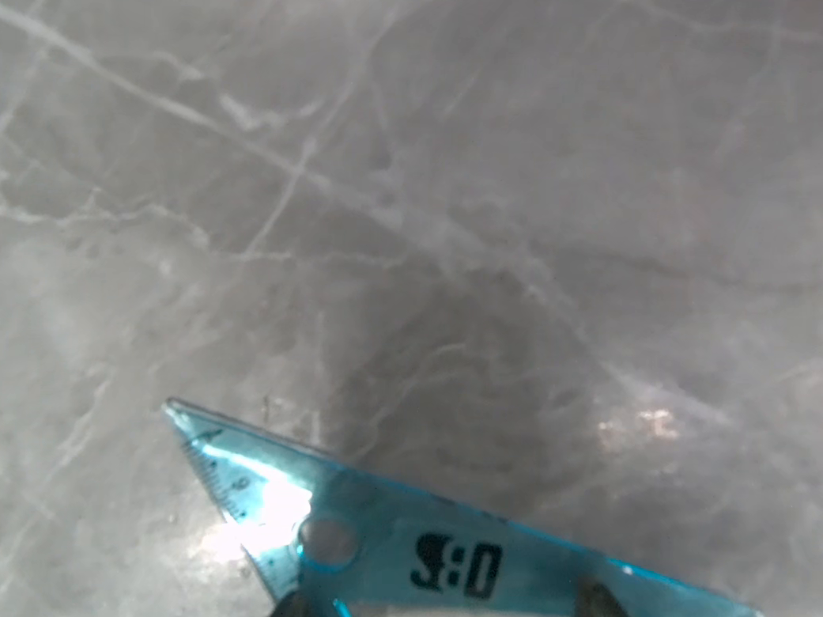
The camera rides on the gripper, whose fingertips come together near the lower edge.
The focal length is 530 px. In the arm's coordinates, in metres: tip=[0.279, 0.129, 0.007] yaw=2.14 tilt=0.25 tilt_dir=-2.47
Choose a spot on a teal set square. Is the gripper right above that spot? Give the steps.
Teal set square: pixel (453, 556)
Spot straight below the gripper: (434, 608)
Offset right in the picture: about 0.003 m
Offset up in the picture: about 0.010 m
Picture right, in the arm's axes = (cos(yaw), sin(yaw)) = (cos(2.14), sin(2.14)) = (-0.539, 0.842)
Picture up, in the arm's axes = (-sin(yaw), cos(yaw)) = (-0.842, -0.539)
Move = offset right * picture right + offset up * picture up = 0.003 * (-0.539, 0.842) + 0.010 * (-0.842, -0.539) = (-0.010, -0.003) m
Goal = tip + move = (0.279, 0.129) + (-0.010, -0.003) = (0.269, 0.126) m
Length of the move = sqrt((-0.010)^2 + (-0.003)^2) = 0.010 m
Lined up (within 0.02 m)? 0.010 < 0.02, so yes
